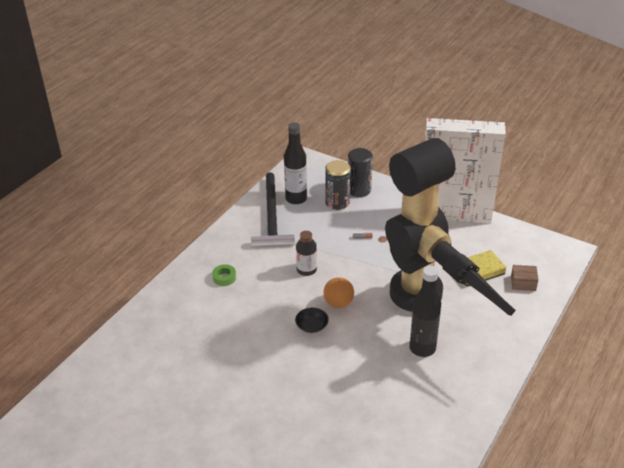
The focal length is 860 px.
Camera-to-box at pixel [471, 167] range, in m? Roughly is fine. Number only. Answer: 2.1
